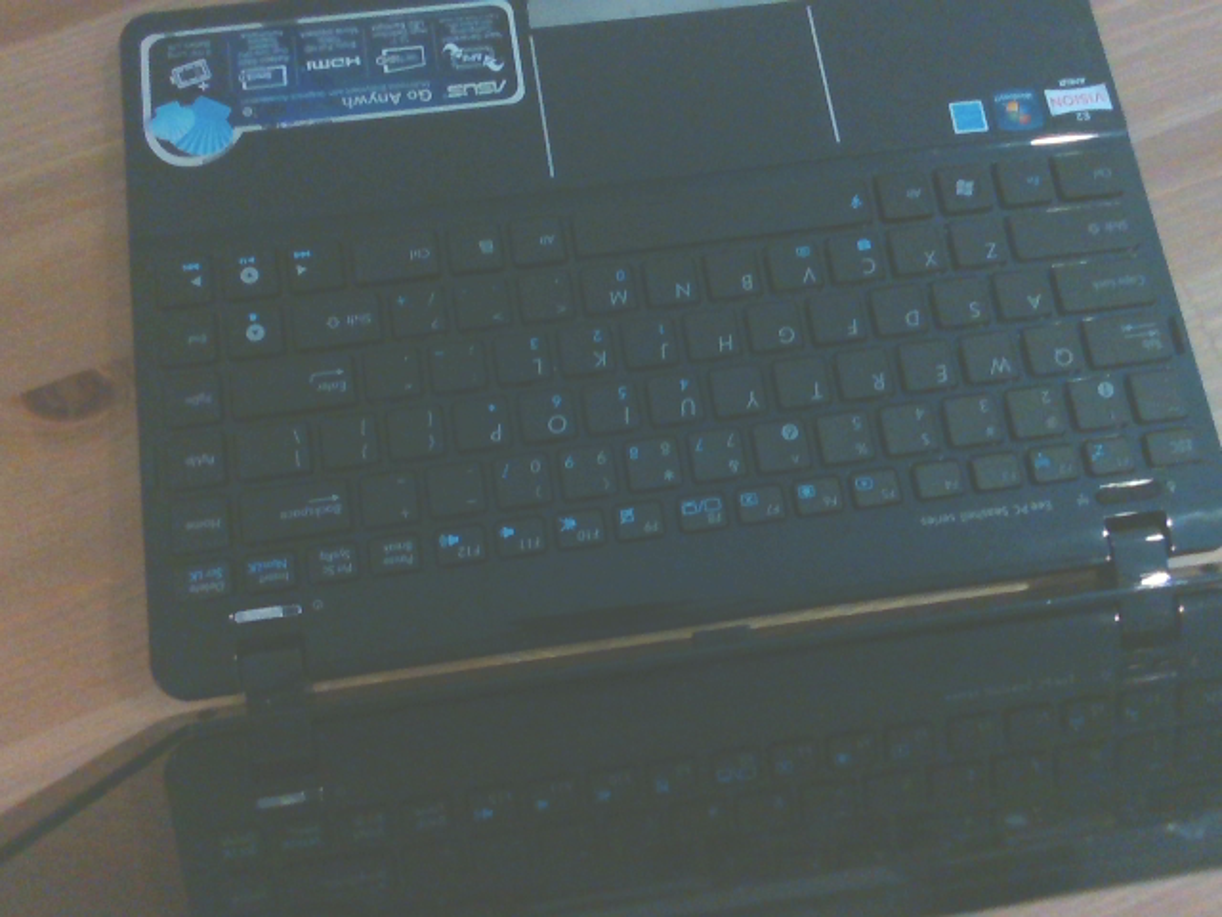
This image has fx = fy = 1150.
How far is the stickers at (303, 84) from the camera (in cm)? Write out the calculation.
Real size ≈ 11.0 cm
Endpoints: (141, 102), (519, 62)
Apparent size = √((519 - 141)² + (102 - 62)²) = 380 px
Distance = focal length × real size / apparent size = 1150 × 11.0 / 380 = 33.3 cm
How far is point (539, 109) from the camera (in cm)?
34.0
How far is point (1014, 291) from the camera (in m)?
0.332
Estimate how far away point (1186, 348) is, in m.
0.332
